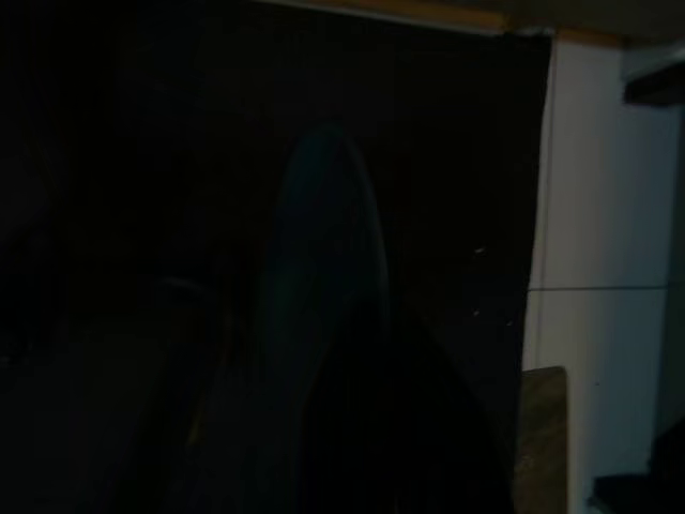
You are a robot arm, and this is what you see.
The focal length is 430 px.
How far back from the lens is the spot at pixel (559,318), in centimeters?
74.9cm
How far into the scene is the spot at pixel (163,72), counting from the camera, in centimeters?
57.4cm
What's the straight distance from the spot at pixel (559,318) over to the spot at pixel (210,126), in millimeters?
648mm
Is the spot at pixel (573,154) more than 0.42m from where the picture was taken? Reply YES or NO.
YES
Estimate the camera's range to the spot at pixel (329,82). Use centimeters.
61.4cm
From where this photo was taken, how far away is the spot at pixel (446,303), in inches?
27.2in
